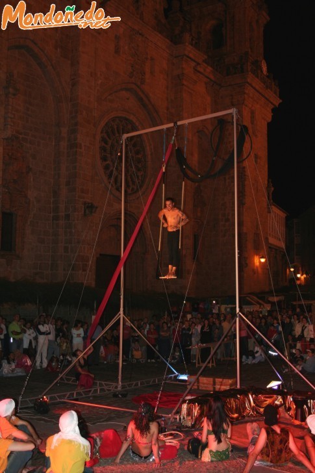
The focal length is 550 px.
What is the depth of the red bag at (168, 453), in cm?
741.0
